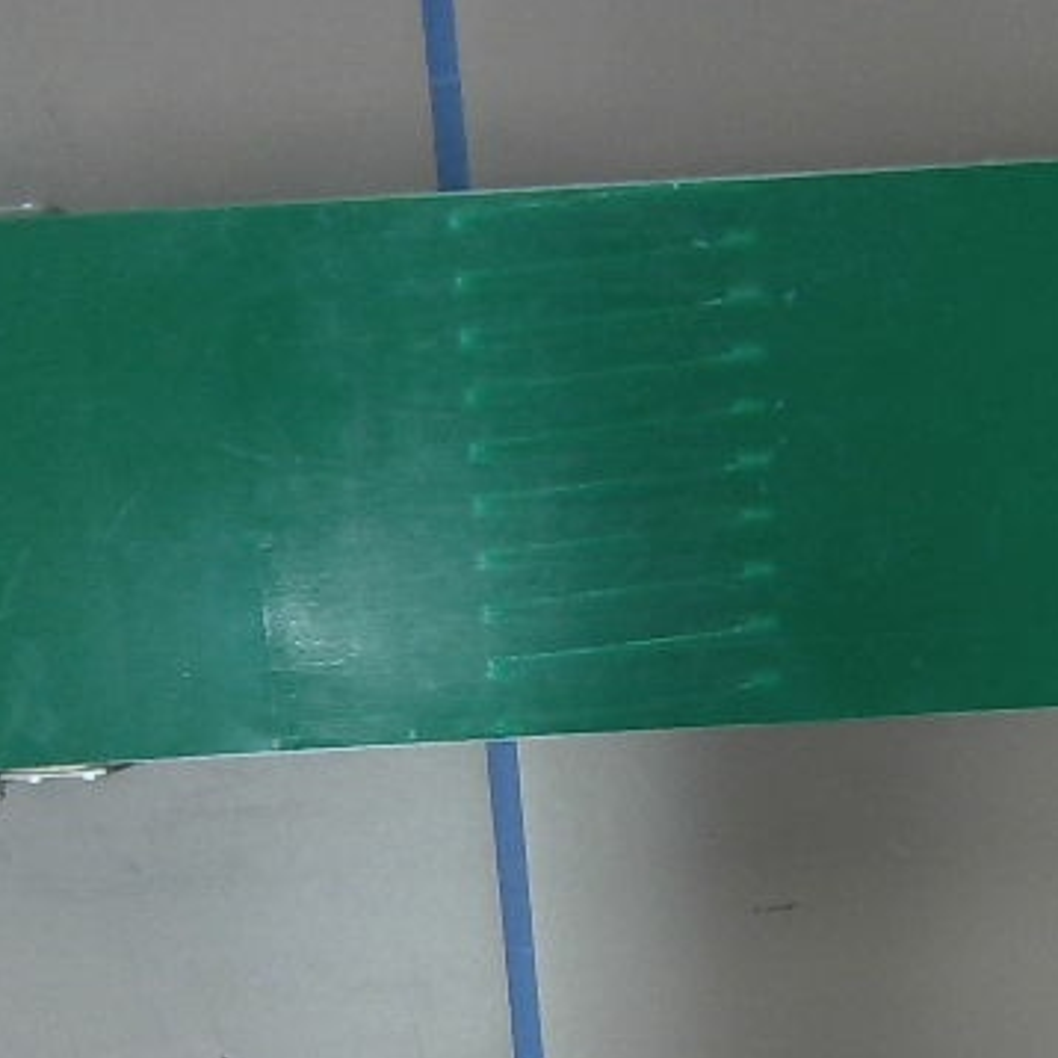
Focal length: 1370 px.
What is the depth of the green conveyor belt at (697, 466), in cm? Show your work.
Physical span ≈ 14.6 cm
Edges: (682, 185), (711, 722)
Span in pixels = √((711 - 682)² + (722 - 185)²) = 538 px
Depth = focal length · physical span / span in pixels = 1370 · 14.6 / 538 = 37.2 cm
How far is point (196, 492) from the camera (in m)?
0.375
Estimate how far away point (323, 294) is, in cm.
36.9
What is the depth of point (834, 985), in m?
0.467
